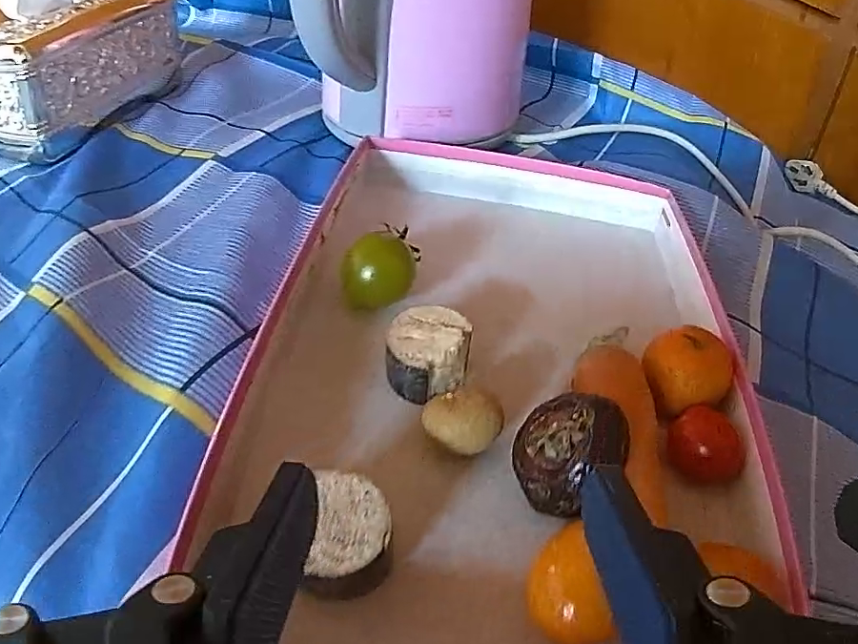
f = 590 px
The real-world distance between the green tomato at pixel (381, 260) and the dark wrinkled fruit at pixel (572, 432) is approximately 11 cm.
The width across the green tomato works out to 4 cm.
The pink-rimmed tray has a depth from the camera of 30 cm.
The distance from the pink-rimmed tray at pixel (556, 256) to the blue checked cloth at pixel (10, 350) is 27 cm.
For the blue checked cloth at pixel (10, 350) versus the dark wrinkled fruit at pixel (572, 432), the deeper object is the blue checked cloth.
